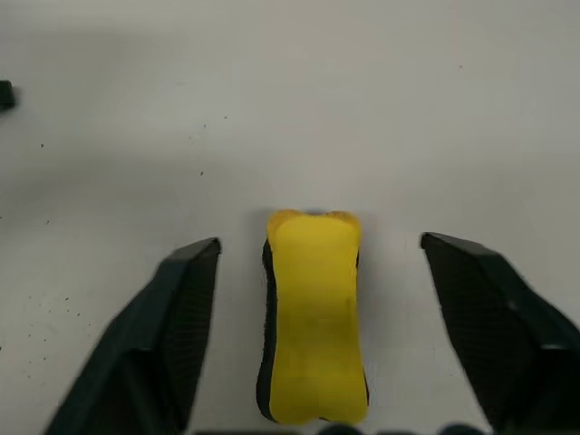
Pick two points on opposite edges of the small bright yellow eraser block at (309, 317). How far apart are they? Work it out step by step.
Physical size ≈ 3.4 cm
Edges: (265, 317), (357, 317)
Size in the image = 357 − 265 = 92 px
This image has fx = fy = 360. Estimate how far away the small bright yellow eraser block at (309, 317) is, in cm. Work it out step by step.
Depth = focal length × physical size ÷ size in the image = 360 × 3.4 ÷ 92 = 13.3 cm
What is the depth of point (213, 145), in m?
0.174
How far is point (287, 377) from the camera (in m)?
0.116
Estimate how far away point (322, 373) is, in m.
0.117
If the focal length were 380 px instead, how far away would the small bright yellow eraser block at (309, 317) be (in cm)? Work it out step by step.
Depth = focal length × physical size ÷ size in the image = 380 × 3.4 ÷ 92 = 14.0 cm
